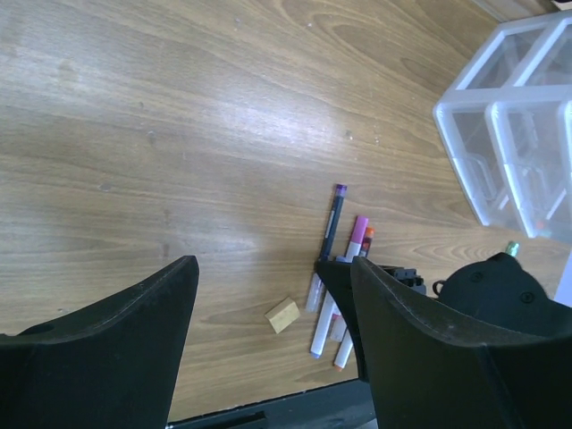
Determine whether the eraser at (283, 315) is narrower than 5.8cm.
yes
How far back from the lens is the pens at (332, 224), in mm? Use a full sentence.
From the viewpoint of this photo, the pens at (332, 224) is 365mm away.
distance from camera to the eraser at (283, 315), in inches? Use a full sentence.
In camera coordinates, the eraser at (283, 315) has a depth of 14.1in.
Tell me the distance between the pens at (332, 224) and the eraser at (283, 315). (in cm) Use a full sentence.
The pens at (332, 224) and the eraser at (283, 315) sit about 10.6cm from each other.
